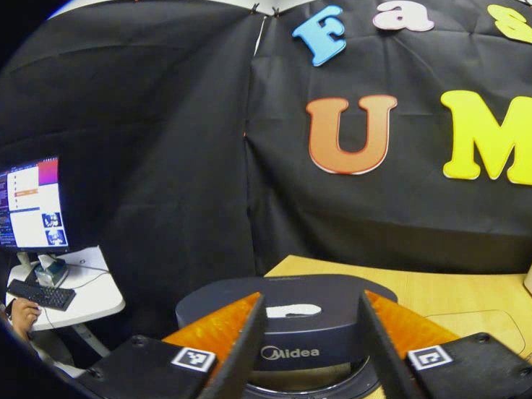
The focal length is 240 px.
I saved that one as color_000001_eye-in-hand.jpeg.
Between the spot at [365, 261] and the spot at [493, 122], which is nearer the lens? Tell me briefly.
The spot at [493, 122] is closest.
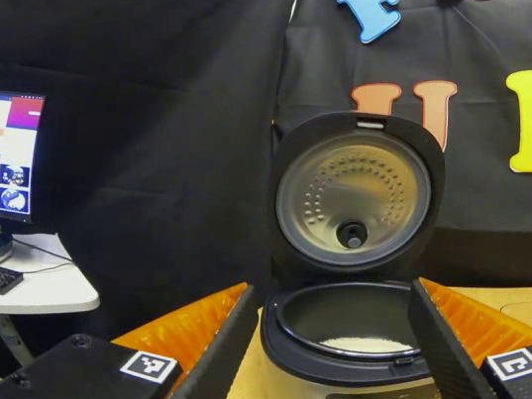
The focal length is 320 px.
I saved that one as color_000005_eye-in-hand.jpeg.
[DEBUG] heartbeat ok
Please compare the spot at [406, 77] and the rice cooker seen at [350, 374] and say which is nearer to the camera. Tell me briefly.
Should be the rice cooker seen at [350, 374].
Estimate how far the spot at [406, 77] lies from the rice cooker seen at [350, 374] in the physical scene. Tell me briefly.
Just about 85.0 cm.
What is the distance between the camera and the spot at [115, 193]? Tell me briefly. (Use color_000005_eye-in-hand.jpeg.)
Looks like 82.4 cm.
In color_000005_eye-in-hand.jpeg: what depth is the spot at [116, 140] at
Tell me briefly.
Close to 80.1 cm.
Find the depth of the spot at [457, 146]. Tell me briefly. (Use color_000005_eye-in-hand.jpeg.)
Around 67.2 cm.
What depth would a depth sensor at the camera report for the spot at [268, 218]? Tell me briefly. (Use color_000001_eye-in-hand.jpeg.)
It's about 93.1 cm away.
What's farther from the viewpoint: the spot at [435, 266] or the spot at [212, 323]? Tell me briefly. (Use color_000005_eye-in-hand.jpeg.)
The spot at [435, 266] is further.
